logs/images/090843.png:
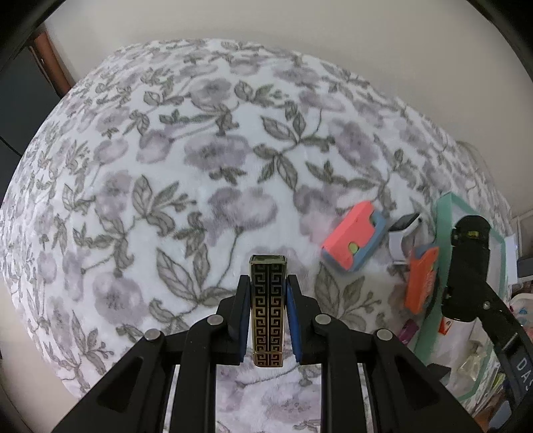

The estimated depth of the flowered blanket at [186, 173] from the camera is 203 millimeters.
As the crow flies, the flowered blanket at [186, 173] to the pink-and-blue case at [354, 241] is 183 millimeters.
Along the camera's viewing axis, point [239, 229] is 191 millimeters out.
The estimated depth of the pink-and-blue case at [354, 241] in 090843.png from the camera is 174 millimeters.
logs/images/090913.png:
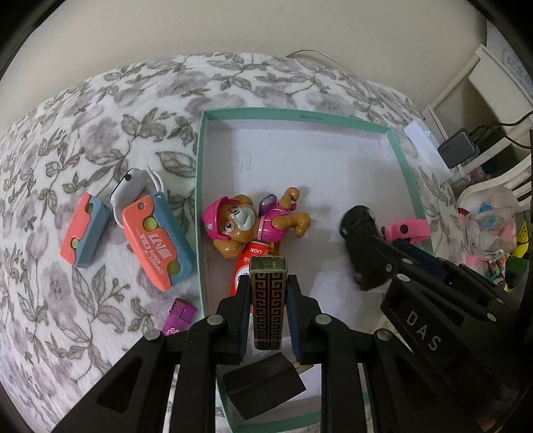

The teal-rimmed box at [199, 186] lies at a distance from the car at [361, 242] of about 138 millimeters.
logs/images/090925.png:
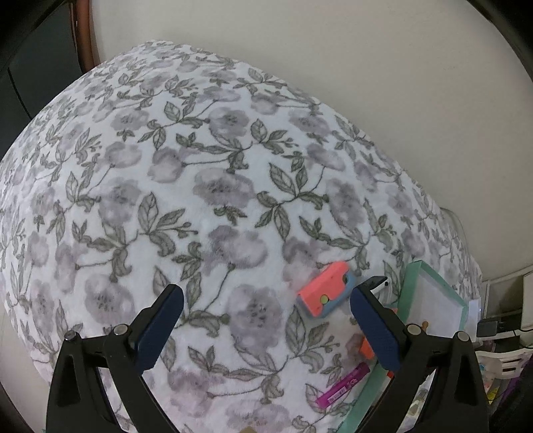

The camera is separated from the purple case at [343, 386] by 182 millimeters.
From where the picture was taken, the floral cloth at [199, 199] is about 230 millimeters away.
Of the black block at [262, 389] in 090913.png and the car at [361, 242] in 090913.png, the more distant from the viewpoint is the car.
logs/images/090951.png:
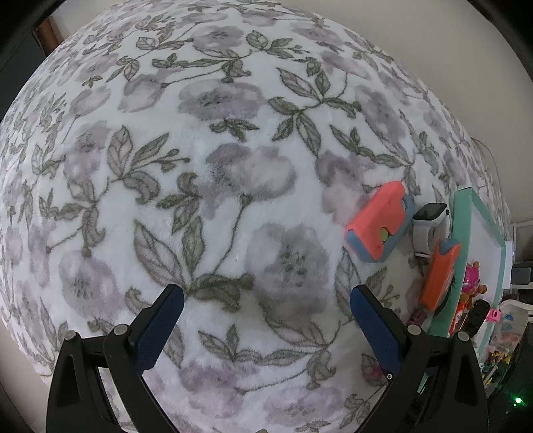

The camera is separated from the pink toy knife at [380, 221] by 136 millimeters.
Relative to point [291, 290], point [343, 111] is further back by 25 millimeters.
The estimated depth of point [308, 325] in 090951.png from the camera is 140 millimeters.
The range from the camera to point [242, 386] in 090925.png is 172 millimeters.
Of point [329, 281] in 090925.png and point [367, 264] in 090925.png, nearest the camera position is point [329, 281] in 090925.png.
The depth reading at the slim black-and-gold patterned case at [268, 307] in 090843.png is 110 millimeters.
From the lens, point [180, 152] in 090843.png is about 210 millimeters away.
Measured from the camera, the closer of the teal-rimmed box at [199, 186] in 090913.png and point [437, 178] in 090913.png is the teal-rimmed box at [199, 186] in 090913.png.
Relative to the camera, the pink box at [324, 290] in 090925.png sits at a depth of 208 millimeters.
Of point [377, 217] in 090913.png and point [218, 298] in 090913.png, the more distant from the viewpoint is point [377, 217] in 090913.png.
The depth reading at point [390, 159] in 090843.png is 223 millimeters.
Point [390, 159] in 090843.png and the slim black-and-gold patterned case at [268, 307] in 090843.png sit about 241 millimeters from each other.
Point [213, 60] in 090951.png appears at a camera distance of 152 millimeters.
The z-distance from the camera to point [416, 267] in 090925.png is 246 millimeters.
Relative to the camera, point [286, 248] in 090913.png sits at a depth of 176 millimeters.
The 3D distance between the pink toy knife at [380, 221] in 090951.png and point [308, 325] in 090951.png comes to 94 millimeters.
